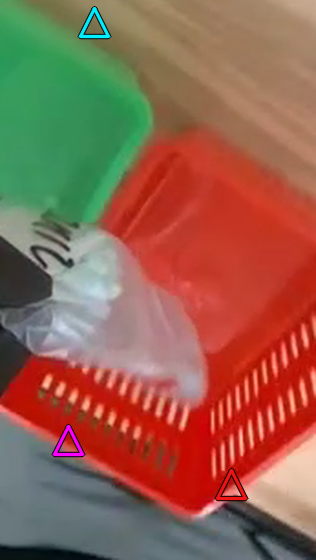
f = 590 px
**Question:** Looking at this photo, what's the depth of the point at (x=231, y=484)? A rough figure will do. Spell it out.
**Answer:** Two hundred sixty-five millimetres.

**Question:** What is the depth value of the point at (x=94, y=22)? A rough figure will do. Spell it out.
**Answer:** Two hundred nineteen millimetres.

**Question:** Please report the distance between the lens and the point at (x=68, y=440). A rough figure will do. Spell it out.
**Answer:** Two hundred sixty-five millimetres.

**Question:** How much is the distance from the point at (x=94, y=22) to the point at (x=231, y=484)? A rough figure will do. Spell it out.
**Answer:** Two hundred millimetres.

